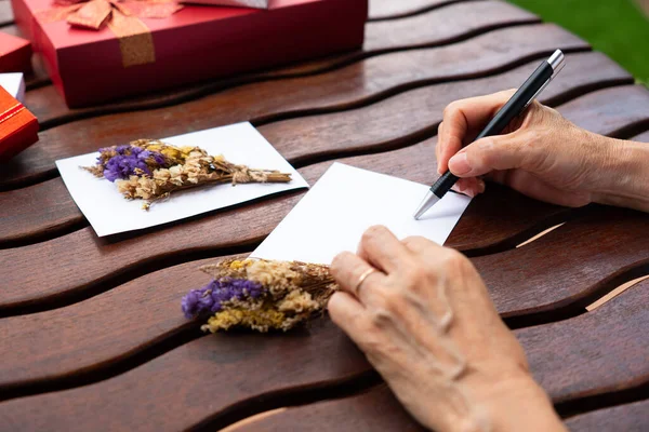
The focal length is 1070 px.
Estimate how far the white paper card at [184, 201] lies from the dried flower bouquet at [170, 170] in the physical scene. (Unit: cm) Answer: 2.3 cm.
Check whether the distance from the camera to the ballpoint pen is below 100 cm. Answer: Yes.
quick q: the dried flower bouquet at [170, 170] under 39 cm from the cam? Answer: No.
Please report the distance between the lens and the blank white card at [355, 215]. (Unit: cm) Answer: 65.7 cm.
